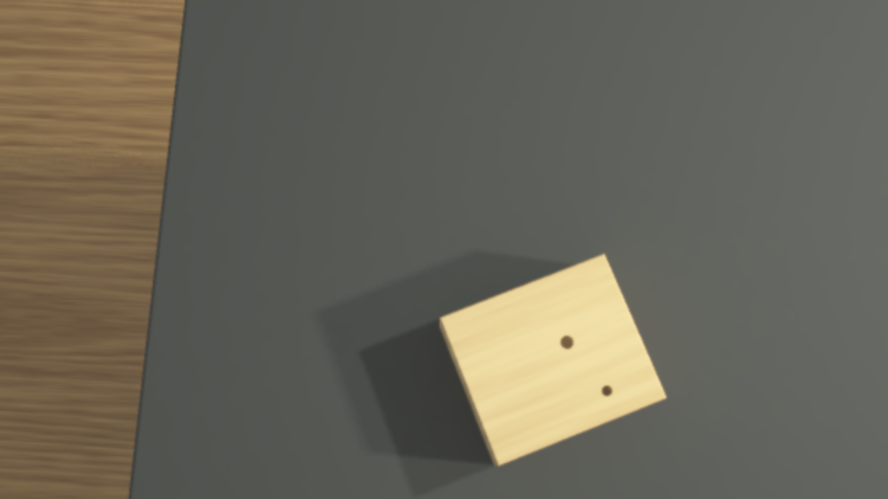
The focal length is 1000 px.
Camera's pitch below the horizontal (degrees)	78
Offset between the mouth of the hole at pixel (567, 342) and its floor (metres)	0.006
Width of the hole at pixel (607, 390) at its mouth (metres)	0.004
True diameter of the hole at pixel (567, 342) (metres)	0.005
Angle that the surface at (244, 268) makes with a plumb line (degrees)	90
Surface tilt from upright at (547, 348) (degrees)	90
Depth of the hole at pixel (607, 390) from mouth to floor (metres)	0.005
